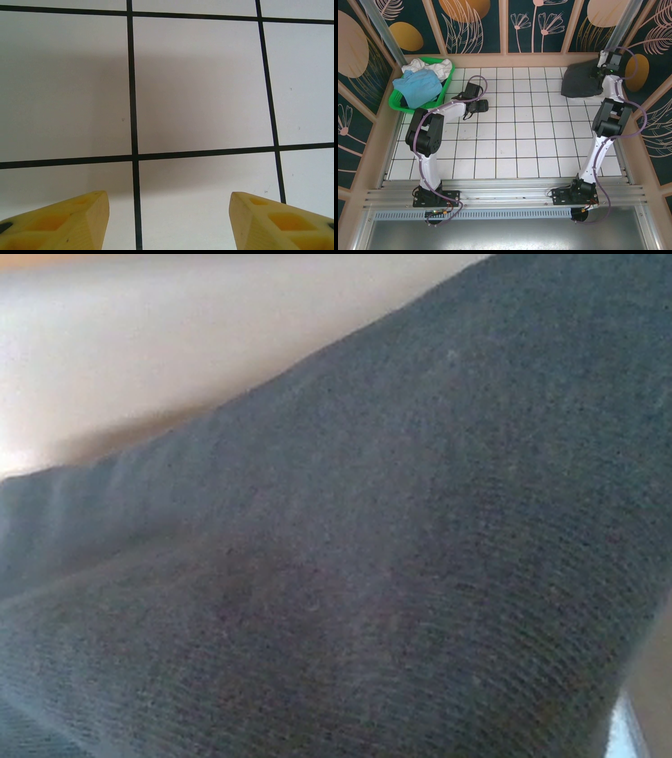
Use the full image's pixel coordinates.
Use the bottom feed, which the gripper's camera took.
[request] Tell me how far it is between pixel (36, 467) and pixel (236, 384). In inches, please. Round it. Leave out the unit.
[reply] 3
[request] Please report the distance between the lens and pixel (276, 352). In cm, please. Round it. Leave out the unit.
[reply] 25
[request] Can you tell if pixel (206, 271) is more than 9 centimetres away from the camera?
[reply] yes
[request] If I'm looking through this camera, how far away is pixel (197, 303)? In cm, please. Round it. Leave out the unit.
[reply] 23
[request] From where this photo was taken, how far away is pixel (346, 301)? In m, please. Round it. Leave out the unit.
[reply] 0.24
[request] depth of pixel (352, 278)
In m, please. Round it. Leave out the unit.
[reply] 0.23
